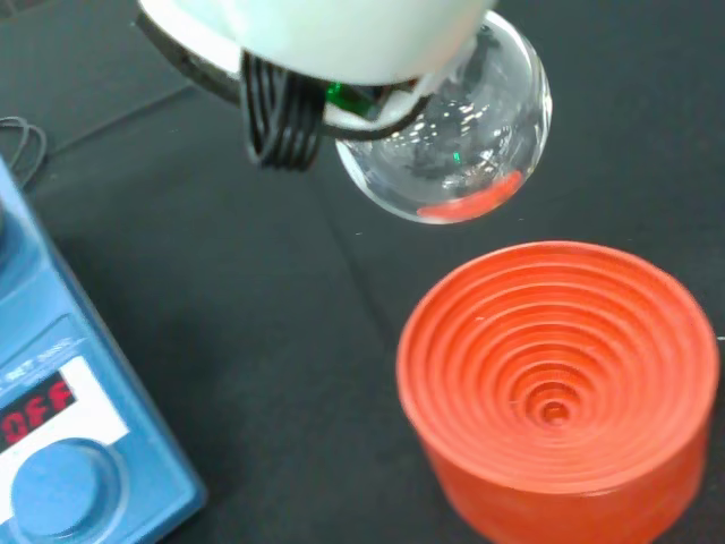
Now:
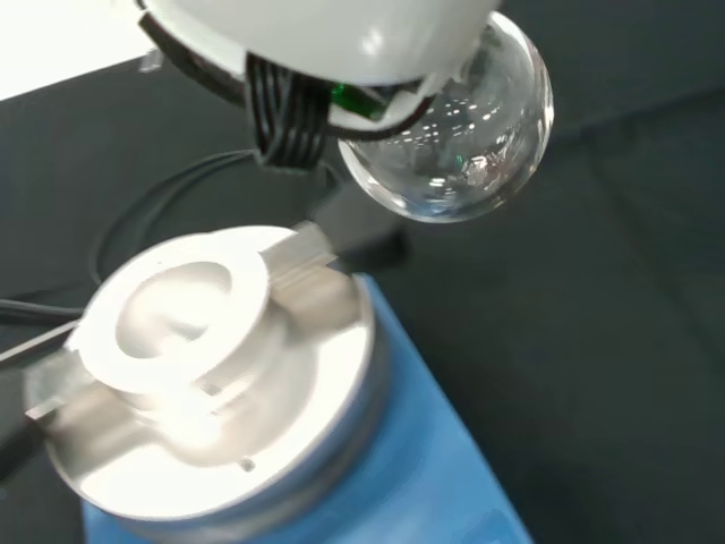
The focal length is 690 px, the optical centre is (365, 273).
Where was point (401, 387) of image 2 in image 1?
[9, 244]
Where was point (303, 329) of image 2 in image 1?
out of view
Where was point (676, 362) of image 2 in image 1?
[294, 210]
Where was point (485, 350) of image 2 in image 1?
[146, 236]
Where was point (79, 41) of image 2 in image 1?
out of view
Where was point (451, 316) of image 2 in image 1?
[122, 217]
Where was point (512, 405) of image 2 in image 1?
[161, 271]
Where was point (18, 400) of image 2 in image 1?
out of view
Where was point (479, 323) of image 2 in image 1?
[144, 217]
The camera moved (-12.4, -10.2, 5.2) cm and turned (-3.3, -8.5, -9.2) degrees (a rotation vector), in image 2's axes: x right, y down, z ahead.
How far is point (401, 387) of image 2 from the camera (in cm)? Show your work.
Match in image 1: (9, 244)
Lens distortion: small
With the camera's turn undone = (9, 244) rotated by (3.3, 8.5, 9.2) degrees = (140, 161)
Shift in x = 140 − 401 = -261 px
Pixels from centre = 140 − 365 = -225 px
Depth = (focal length × move right − pixels from centre × move ahead) ÷ shift = (690 × (-12.4) − (-225) × 5.2) ÷ (-261) = (-8556 − (-1170)) ÷ (-261) = -7386 ÷ (-261) = 28.3 cm
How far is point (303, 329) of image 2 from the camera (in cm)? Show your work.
Match in image 1: out of view, so can't triangulate
Depth ≈ 27.9 cm
